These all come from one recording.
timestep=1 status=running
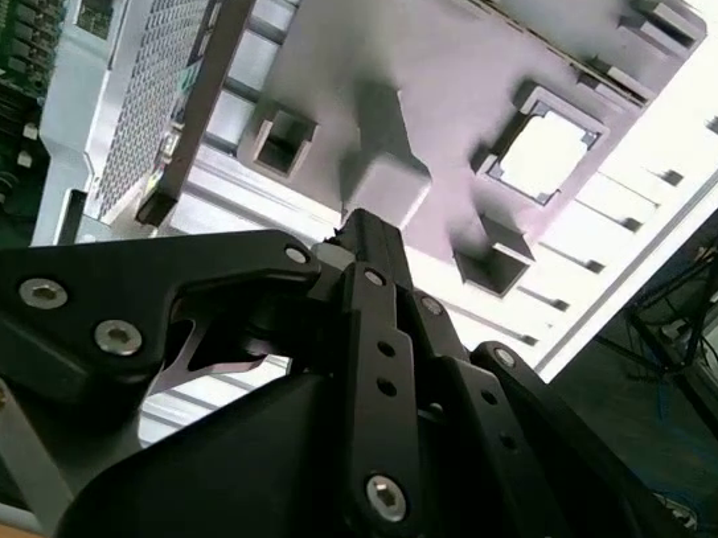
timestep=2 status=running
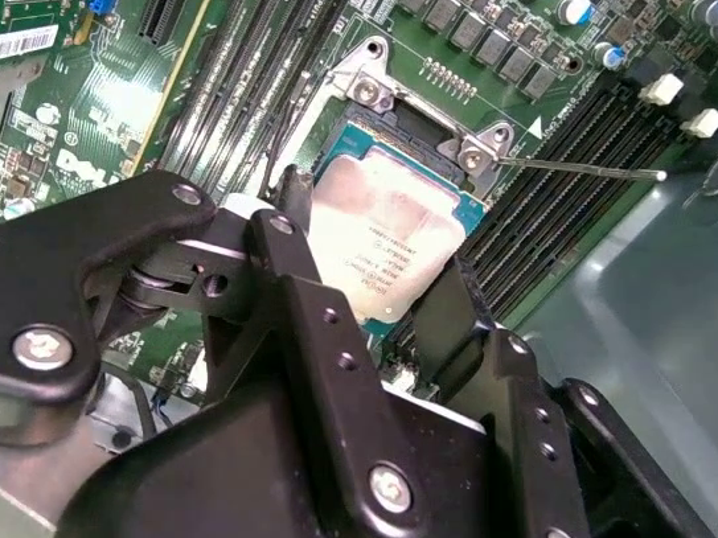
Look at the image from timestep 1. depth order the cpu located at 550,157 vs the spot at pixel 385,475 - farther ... the cpu located at 550,157
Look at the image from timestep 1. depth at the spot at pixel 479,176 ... 346 mm
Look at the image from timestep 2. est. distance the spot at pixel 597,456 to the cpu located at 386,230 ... 74 mm
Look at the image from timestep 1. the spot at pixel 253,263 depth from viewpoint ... 107 mm
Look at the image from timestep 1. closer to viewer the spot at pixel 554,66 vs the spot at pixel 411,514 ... the spot at pixel 411,514
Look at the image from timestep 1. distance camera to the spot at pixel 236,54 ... 320 mm
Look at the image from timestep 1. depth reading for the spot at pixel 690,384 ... 1081 mm
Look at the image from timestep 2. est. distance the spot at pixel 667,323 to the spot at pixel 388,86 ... 123 mm
